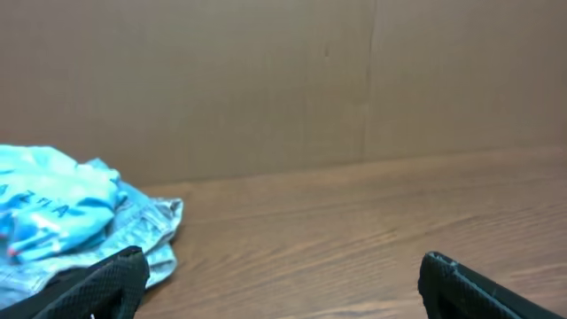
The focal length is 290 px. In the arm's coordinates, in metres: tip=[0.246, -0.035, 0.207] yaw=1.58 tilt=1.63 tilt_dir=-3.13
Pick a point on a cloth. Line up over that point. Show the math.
Cloth: pixel (62, 195)
Going straight down, the gripper lands: below the picture
Offset right in the picture ≈ -0.252 m
Offset up in the picture ≈ 0.205 m
Picture right, in the arm's axes = (cos(yaw), sin(yaw)) = (cos(1.58), sin(1.58)) = (-0.009, 1.000)
Picture up, in the arm's axes = (-sin(yaw), cos(yaw)) = (-1.000, -0.009)
Move = offset right · picture right + offset up · picture up = -0.252 · (-0.009, 1.000) + 0.205 · (-1.000, -0.009) = (-0.203, -0.254) m
Target = tip + move = (0.246, -0.035) + (-0.203, -0.254) = (0.043, -0.289) m
Distance to move = √((-0.203)² + (-0.254)²) = 0.325 m
Lined up already (within 0.02 m)? 0.325 ≥ 0.02, so no
